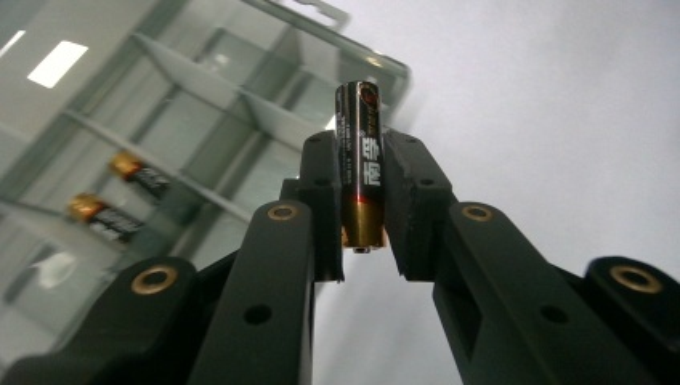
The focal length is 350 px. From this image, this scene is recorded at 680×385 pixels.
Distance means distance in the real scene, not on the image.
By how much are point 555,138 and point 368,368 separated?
0.545 ft

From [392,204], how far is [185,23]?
0.652ft

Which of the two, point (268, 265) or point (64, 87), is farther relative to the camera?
point (64, 87)

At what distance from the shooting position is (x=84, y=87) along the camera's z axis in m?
0.163

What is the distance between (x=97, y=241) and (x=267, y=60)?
0.403 feet

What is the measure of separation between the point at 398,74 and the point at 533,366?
0.480 ft

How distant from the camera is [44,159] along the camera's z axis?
0.533 ft

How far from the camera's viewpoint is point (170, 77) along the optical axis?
7.88 inches

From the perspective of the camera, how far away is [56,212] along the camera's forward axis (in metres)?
0.182

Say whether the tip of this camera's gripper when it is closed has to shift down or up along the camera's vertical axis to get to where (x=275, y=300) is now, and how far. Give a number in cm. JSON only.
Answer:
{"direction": "down", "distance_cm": 2.2}

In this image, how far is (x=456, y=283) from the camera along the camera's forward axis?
0.078 metres

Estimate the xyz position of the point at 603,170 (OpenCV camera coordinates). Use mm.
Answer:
(151, -13, 198)

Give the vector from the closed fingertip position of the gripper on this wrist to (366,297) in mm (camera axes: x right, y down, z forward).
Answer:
(9, 58, 69)

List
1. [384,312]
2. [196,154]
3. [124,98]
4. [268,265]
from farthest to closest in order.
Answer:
[124,98] → [384,312] → [196,154] → [268,265]

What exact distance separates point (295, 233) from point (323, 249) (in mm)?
16

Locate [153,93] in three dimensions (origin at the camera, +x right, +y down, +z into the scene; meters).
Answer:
(-0.110, -0.058, 0.203)

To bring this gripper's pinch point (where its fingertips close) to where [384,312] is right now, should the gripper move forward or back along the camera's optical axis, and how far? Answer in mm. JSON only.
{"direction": "forward", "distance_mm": 67}

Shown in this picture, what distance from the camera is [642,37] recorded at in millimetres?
224

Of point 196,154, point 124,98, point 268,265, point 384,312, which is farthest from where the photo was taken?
point 124,98

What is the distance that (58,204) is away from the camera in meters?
0.184

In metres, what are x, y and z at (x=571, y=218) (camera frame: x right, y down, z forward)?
(0.127, 0.014, 0.190)

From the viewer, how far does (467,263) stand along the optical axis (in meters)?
0.068

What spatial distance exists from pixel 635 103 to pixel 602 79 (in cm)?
2.4

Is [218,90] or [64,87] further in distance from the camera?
[64,87]

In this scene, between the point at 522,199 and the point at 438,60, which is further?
the point at 438,60

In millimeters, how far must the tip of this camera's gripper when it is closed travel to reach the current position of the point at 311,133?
63

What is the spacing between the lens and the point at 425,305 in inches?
6.92
